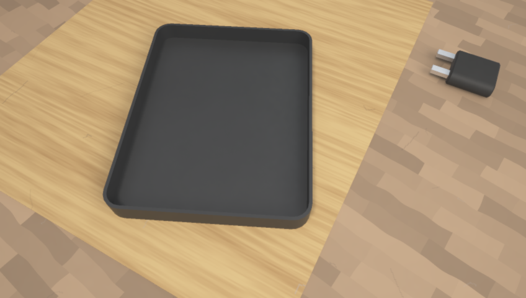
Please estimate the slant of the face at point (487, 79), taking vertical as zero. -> 90 deg
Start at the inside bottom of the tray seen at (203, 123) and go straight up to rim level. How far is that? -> 0.014 m
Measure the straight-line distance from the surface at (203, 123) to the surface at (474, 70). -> 0.232 m
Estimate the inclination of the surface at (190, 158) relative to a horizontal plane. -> 0 deg
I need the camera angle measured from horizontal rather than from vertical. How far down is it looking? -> 58 deg
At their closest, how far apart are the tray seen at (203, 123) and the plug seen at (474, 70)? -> 0.104 m
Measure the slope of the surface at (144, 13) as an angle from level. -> 0 deg
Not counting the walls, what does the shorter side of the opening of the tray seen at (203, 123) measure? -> 0.136 m
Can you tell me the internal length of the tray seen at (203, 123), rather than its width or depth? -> 0.177 m
